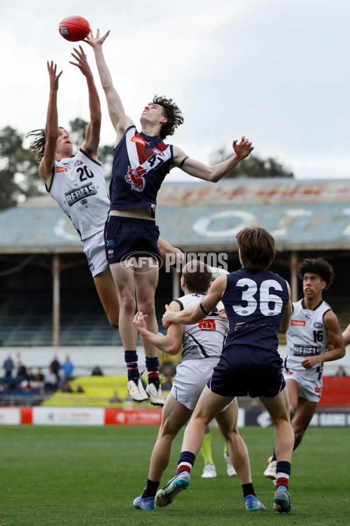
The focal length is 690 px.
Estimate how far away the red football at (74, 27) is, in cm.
750.8
